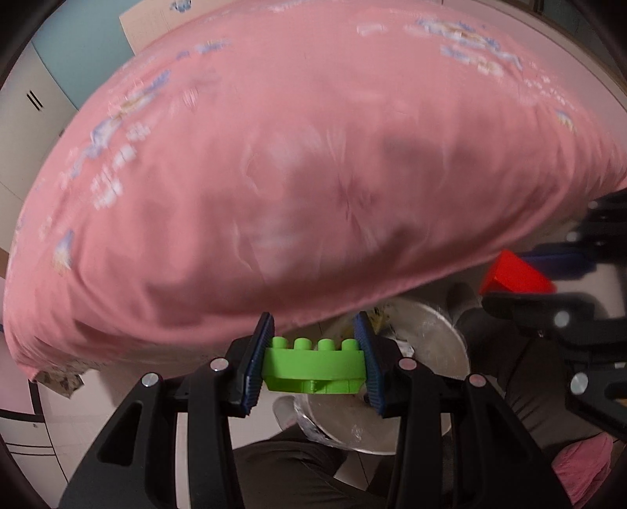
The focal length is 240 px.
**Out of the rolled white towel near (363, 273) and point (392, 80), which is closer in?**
no rolled white towel in view

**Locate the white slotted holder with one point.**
white slotted holder not found

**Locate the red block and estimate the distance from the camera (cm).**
(517, 274), 8.2 cm

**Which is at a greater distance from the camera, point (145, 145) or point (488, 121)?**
point (145, 145)

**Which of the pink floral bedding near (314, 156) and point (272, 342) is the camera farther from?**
the pink floral bedding near (314, 156)

